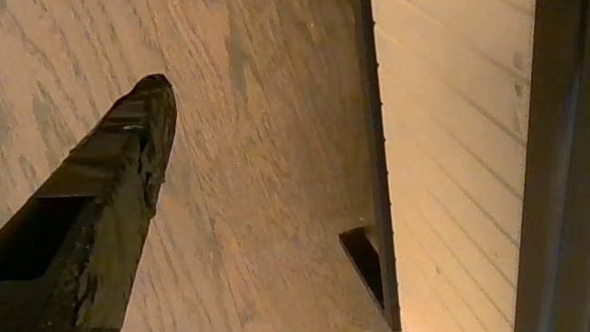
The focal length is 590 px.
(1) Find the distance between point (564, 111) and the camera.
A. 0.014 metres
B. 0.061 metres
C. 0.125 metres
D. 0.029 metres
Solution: C
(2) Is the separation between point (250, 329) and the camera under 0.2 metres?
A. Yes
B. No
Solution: B
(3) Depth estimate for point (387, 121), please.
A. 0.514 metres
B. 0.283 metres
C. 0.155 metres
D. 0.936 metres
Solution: B
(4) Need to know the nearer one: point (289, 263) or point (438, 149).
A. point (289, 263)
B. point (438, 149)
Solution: B
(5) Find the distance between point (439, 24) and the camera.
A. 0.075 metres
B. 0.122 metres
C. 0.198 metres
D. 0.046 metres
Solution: C
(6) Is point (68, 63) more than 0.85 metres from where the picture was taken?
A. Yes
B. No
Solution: B
